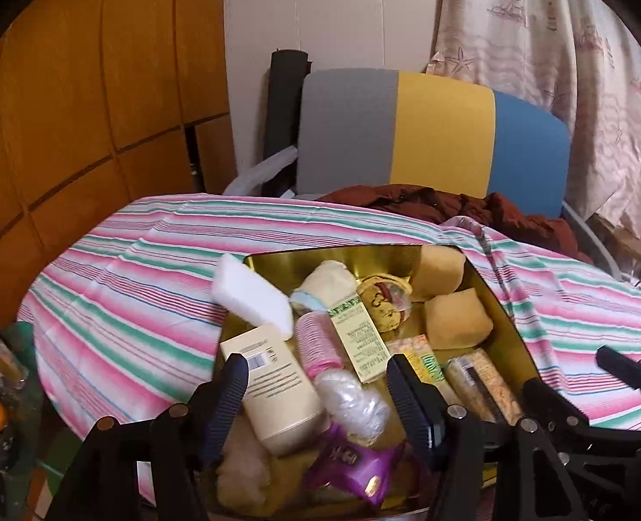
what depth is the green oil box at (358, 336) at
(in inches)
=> The depth is 8.3 inches.
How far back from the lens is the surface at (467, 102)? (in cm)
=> Depth: 75.0 centimetres.
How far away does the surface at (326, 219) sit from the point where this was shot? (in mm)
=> 486 millimetres from the camera.
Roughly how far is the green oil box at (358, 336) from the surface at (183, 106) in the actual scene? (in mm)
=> Estimated: 1211 millimetres.
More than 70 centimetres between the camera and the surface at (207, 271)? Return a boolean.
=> false
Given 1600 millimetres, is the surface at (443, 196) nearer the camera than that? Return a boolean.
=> true
